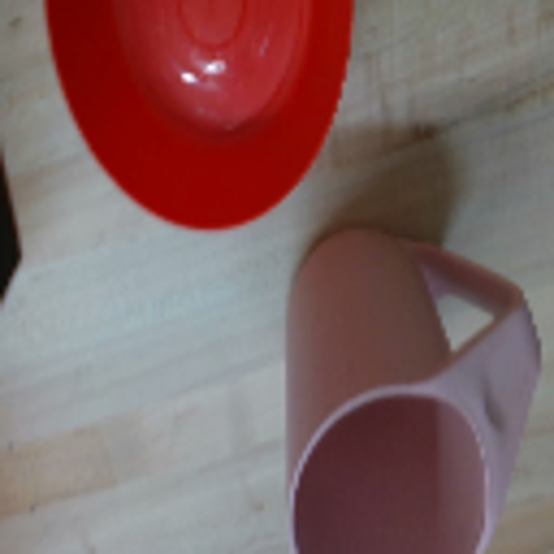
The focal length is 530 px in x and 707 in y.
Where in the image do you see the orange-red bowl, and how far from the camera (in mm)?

(205, 97), 248 mm

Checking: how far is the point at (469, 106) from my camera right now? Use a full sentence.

The range from the camera to the point at (469, 106) is 254 mm.

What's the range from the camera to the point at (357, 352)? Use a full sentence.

Measured from the camera, the point at (357, 352) is 196 mm away.

